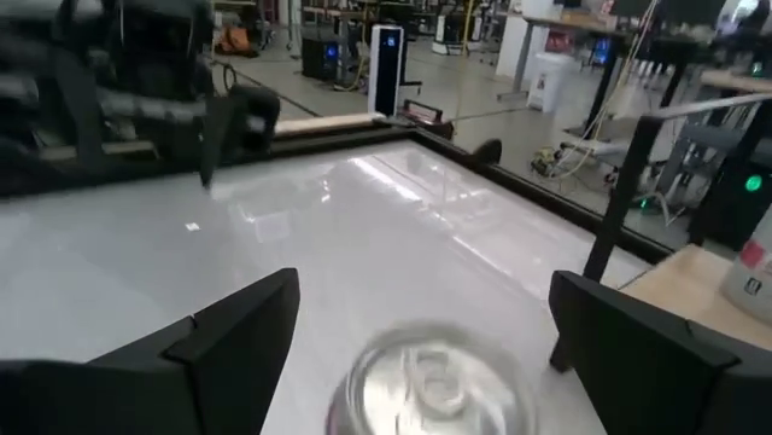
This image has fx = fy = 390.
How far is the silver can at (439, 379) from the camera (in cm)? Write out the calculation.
Actual span ≈ 12.3 cm
Opposite edges: (344, 379), (524, 379)
Apparent span = 524 - 344 = 180 px
Distance from the camera = focal length * actual span / apparent span = 390 * 12.3 / 180 = 26.6 cm
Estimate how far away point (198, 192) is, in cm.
45.0
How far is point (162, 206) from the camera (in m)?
0.415
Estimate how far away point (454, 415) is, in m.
0.239
